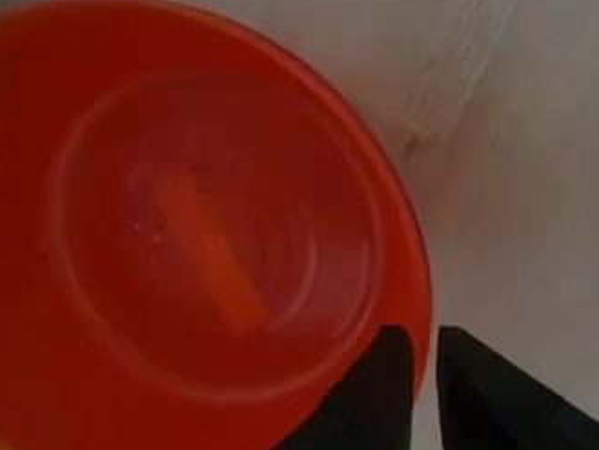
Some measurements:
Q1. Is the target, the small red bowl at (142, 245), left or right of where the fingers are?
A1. Left.

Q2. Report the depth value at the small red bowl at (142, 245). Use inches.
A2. About 5.9 in.

